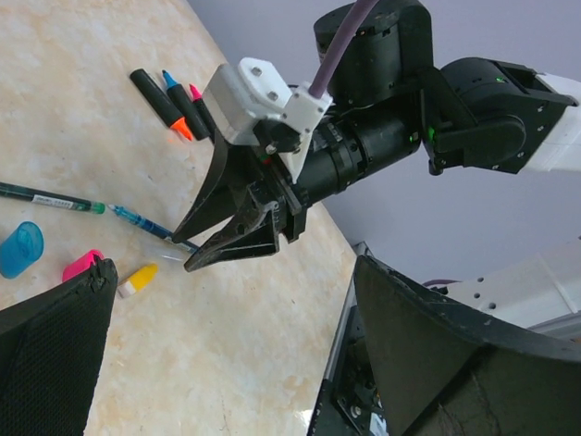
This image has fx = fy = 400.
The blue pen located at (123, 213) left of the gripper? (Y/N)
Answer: Y.
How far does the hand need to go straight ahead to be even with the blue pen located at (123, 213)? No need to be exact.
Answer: 6 inches.
